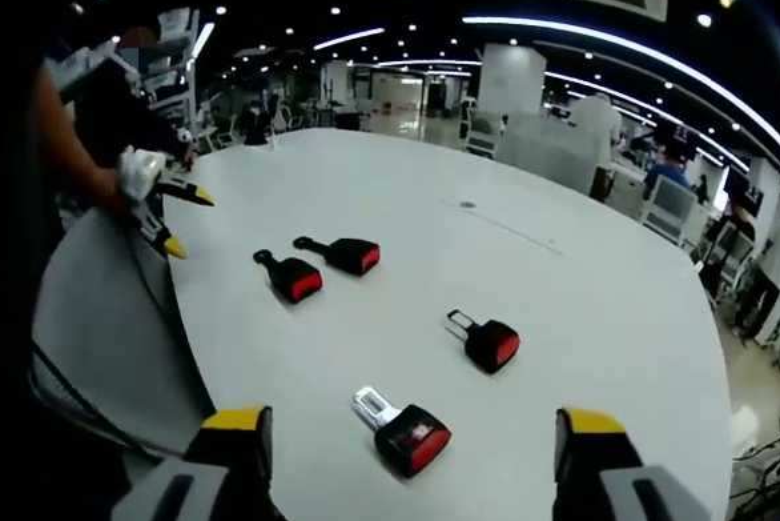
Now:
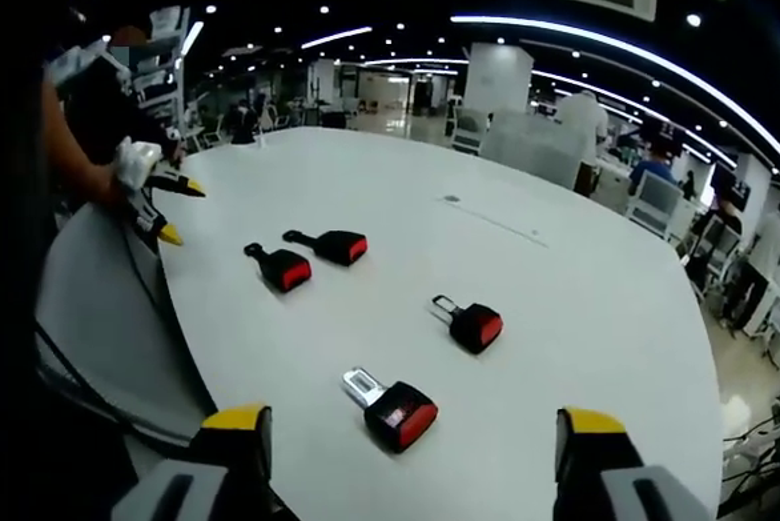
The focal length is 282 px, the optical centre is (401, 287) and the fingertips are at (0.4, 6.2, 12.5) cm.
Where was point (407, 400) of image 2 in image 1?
[420, 424]
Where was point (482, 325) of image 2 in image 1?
[499, 344]
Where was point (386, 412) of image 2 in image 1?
[397, 436]
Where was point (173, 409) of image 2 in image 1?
[181, 429]
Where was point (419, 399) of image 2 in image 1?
[432, 423]
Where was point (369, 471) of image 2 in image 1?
[376, 493]
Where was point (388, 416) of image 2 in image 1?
[399, 440]
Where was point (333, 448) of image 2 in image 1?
[340, 468]
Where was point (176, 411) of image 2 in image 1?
[184, 430]
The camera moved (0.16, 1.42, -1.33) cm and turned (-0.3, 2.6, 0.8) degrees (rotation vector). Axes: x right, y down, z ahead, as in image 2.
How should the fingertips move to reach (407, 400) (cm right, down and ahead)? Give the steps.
Same point in image 1: (420, 424)
Lens distortion: too large to triangulate
Estimated depth: about 22.0 cm
Right of the camera: about 0.6 cm
Down from the camera: about 9.3 cm
From the fingertips = (right, down, depth) - fingertips = (0.6, 9.3, 22.0) - (0.4, 6.2, 12.5) = (0.2, 3.1, 9.5) cm
If I closed now, would that point be between the fingertips? no
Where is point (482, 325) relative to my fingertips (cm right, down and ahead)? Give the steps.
Same point in image 1: (499, 344)
Lens distortion: too large to triangulate
Estimated depth: about 29.2 cm
Right of the camera: about 8.7 cm
Down from the camera: about 4.1 cm
From the fingertips = (right, down, depth) - fingertips = (8.7, 4.1, 29.2) - (0.4, 6.2, 12.5) = (8.3, -2.1, 16.7) cm
If I closed now, would that point be between the fingertips? no
